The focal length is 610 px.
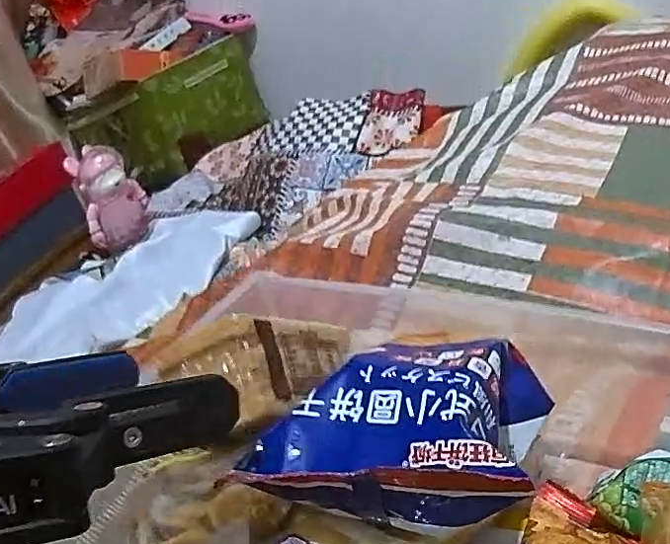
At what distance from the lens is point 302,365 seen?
0.717 feet

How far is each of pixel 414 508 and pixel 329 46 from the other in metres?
1.74

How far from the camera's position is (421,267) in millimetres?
405

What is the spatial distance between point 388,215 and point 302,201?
594 mm

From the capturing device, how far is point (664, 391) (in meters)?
0.24

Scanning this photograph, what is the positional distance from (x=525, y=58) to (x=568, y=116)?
1118 mm

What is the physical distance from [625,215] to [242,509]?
31.0cm

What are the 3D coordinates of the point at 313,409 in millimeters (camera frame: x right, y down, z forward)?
(-7, 41, 183)

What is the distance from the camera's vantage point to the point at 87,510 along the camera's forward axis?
110mm

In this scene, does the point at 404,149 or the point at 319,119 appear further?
the point at 319,119

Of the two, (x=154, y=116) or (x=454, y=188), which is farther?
(x=154, y=116)

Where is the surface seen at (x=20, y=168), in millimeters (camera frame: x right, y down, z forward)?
(-623, -231, 1080)

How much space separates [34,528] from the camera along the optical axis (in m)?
0.10

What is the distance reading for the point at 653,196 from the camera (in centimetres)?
38.0

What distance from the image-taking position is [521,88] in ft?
1.88

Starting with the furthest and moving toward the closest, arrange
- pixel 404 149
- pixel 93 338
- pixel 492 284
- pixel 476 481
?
1. pixel 93 338
2. pixel 404 149
3. pixel 492 284
4. pixel 476 481

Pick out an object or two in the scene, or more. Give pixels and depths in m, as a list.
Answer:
- blue snack bag (400, 440): 0.163 m

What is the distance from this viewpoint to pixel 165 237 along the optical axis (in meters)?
0.98
